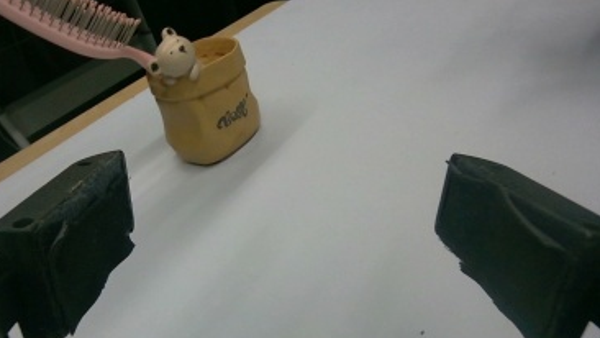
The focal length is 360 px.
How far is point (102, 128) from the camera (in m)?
0.402
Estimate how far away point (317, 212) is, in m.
0.229
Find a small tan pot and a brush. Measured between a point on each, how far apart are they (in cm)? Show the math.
Small tan pot: at (209, 105), depth ~ 26.5 cm
Brush: at (54, 12), depth ~ 20.4 cm
Offset across the image ~ 9.1 cm
Depth offset = 26.5 - 20.4 = 6.1 cm
Straight-line distance = sqrt(offset across the image**2 + depth offset**2) = sqrt(9.1**2 + 6.1**2) = 11.0 cm
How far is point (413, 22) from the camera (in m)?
0.421
